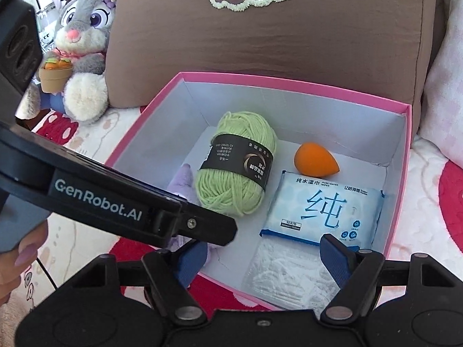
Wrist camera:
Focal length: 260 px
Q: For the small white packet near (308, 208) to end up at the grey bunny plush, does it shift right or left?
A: left
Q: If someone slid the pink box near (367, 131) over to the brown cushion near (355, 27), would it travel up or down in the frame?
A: up
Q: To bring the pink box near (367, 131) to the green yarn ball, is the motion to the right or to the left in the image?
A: left
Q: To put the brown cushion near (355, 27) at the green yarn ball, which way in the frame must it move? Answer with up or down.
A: down
